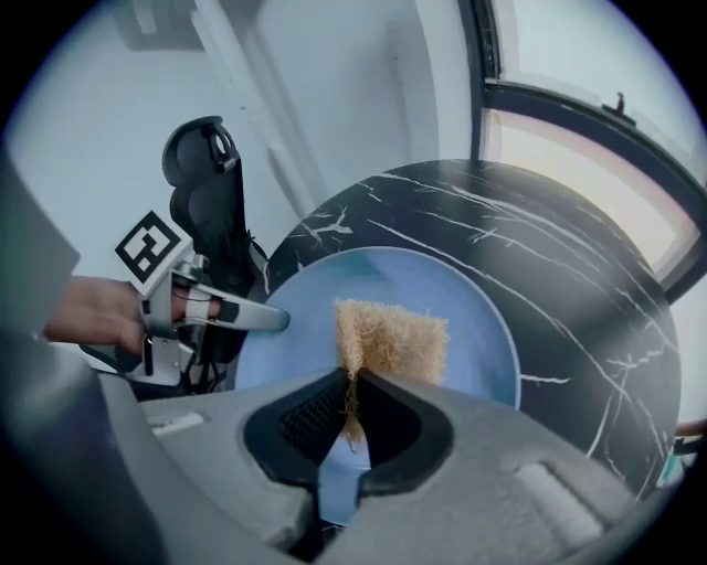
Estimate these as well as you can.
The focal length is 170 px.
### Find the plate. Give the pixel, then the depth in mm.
(474, 330), 132 mm

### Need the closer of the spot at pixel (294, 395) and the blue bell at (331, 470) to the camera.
not in view

